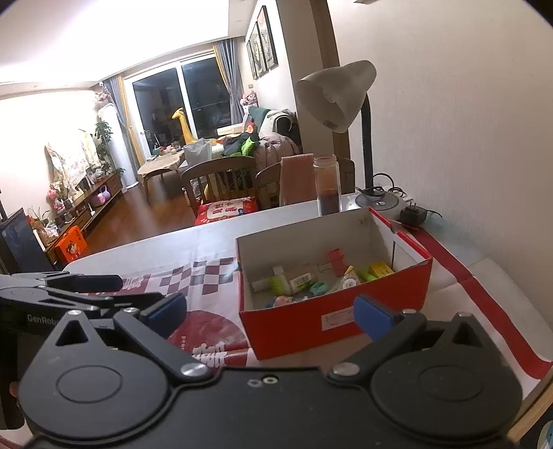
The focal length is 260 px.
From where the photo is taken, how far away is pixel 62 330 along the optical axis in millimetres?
60

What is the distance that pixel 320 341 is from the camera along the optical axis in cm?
34.9

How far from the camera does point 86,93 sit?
322.9cm

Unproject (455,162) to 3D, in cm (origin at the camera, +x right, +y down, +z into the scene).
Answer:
(48.4, -19.8, 53.2)

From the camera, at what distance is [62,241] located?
2.135 meters

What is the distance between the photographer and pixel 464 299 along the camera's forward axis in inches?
14.19

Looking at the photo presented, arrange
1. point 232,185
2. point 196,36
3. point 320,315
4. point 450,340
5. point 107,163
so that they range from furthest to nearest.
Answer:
point 107,163 > point 196,36 > point 232,185 > point 320,315 > point 450,340

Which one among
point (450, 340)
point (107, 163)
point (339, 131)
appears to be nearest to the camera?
point (450, 340)

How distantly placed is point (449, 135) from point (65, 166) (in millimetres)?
4037

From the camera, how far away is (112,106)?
363.8 centimetres

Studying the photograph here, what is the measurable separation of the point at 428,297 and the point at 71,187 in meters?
3.974

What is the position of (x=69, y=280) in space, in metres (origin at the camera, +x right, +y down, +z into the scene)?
(-0.179, 0.039, 0.175)

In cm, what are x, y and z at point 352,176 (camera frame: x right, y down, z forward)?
(36.2, -27.3, 109.6)

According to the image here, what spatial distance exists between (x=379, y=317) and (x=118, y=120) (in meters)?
5.241

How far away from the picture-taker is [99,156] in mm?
3575

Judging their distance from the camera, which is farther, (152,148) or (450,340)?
(152,148)

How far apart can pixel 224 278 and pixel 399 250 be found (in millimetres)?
361

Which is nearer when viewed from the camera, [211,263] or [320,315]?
[320,315]

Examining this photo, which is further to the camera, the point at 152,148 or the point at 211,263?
the point at 152,148

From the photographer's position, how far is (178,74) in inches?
151.68

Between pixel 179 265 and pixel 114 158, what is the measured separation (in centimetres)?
453.1

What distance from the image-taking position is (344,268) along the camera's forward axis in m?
0.466

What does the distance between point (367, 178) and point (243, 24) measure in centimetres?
366.3
